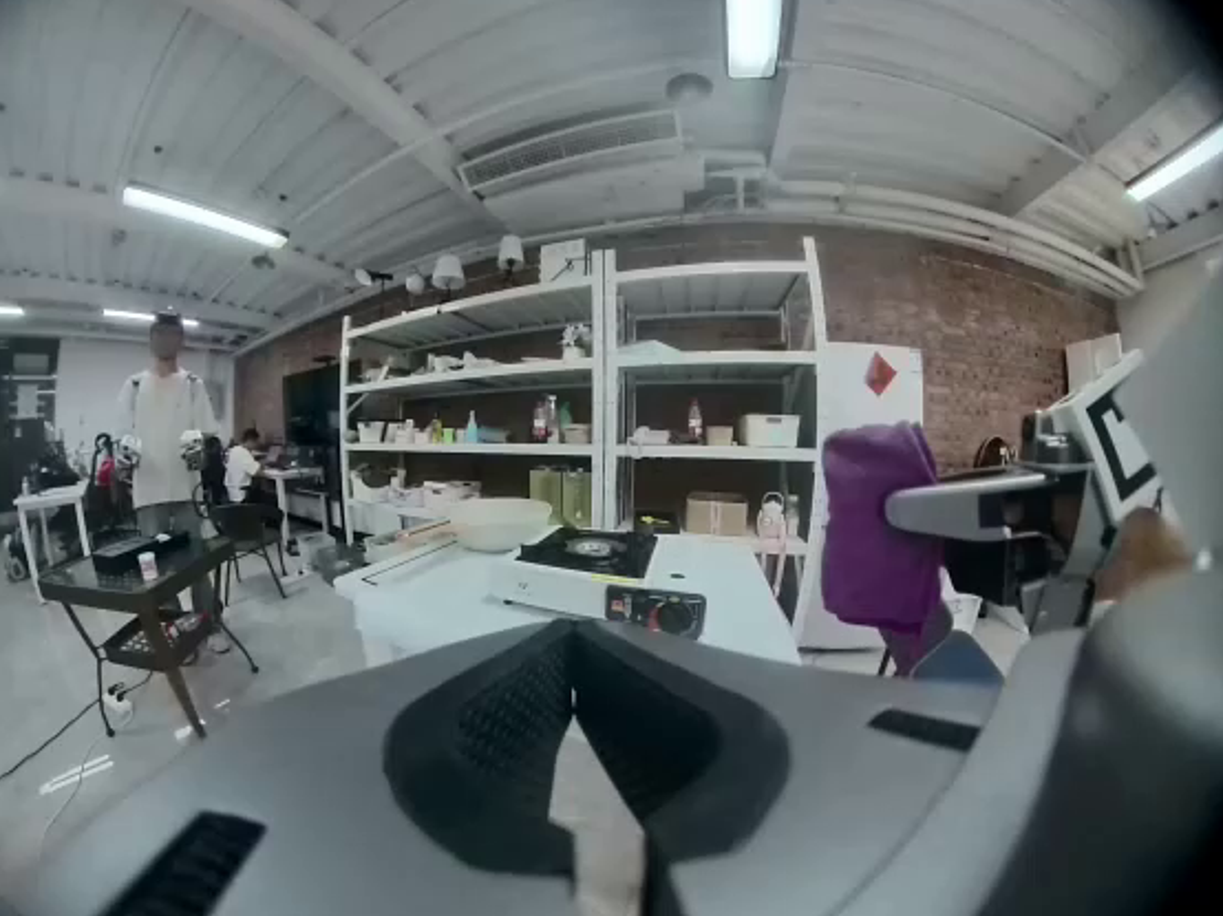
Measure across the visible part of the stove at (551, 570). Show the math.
Real size: about 23.8 cm
Opposite edges: (494, 566), (644, 577)
Apparent size = sqrt((644 - 494)^2 + (577 - 566)^2) = 150 px
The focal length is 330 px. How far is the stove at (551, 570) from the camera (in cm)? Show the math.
Depth = focal length * real size / apparent size = 330 * 23.8 / 150 = 52.4 cm
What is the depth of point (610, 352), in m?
1.55
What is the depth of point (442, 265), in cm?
188.5
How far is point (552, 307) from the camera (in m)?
1.95
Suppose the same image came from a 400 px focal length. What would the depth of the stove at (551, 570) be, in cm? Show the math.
Depth = focal length * real size / apparent size = 400 * 23.8 / 150 = 63.5 cm
